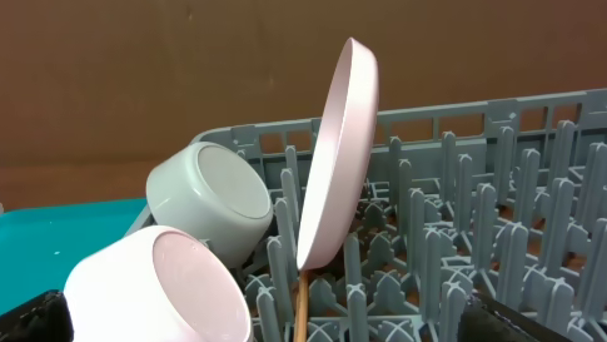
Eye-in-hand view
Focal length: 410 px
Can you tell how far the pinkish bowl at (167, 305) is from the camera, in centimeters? Estimated at 19.6 centimeters.
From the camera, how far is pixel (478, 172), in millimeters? Approximately 472 millimeters.
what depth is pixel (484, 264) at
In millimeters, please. It's roughly 346 millimeters from the lens.
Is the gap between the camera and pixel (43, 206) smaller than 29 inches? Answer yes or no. yes
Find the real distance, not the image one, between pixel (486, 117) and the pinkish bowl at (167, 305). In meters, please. My estimate is 0.385 meters.
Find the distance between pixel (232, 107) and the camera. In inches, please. 24.6 inches, roughly.
